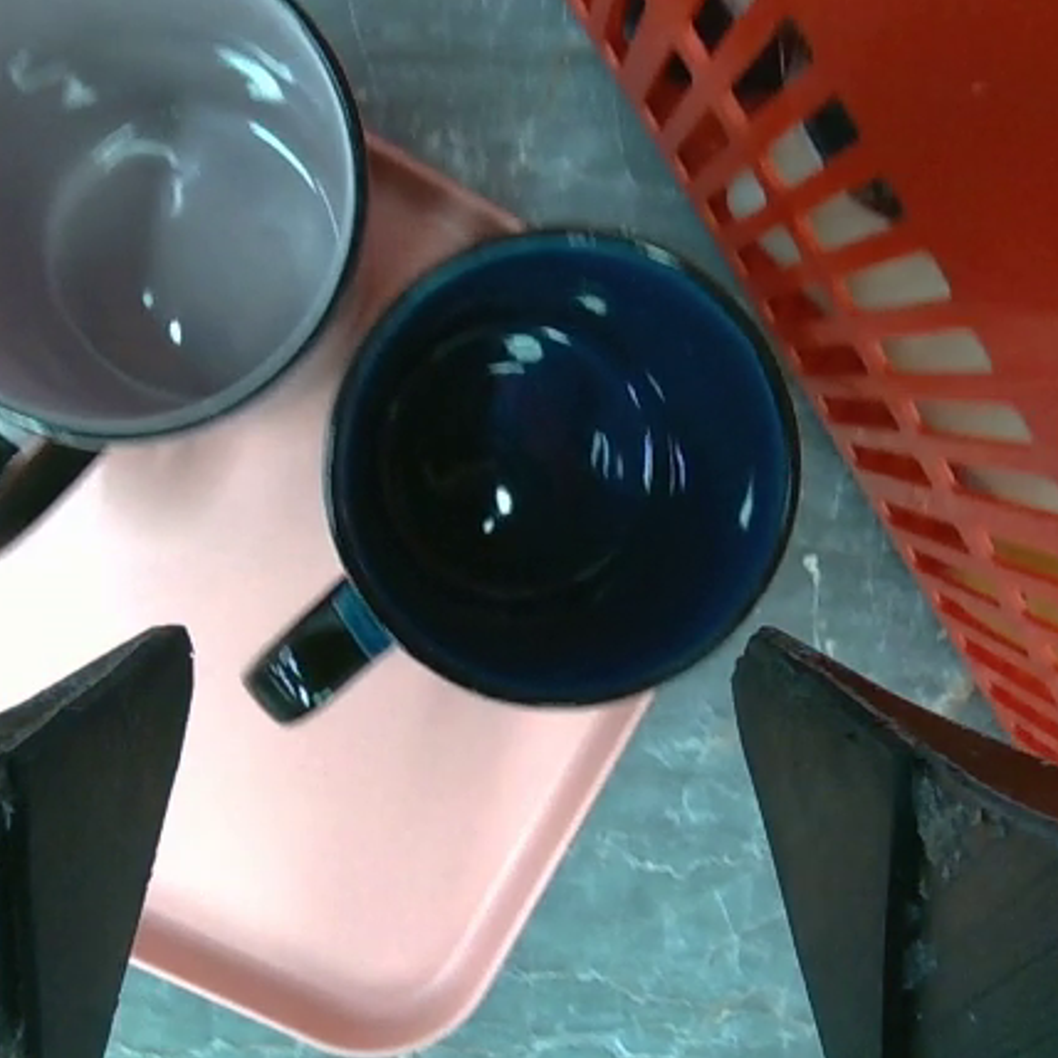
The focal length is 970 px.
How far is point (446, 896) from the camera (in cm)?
27.4
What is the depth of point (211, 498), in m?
0.257
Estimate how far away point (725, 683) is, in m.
0.277
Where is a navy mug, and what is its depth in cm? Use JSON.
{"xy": [562, 470], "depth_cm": 24.9}
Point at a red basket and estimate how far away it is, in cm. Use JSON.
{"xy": [975, 164], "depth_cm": 13.3}
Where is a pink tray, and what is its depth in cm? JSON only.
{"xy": [359, 856], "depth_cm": 27.0}
